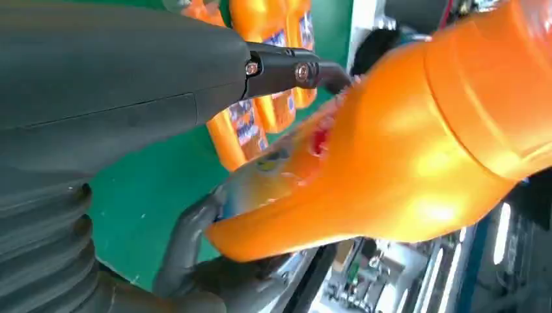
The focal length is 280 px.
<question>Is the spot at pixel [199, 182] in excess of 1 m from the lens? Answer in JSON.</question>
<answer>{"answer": false}</answer>
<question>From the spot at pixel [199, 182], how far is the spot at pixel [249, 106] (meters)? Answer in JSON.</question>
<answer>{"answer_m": 0.147}</answer>
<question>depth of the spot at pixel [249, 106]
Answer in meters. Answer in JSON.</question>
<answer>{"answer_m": 0.394}</answer>
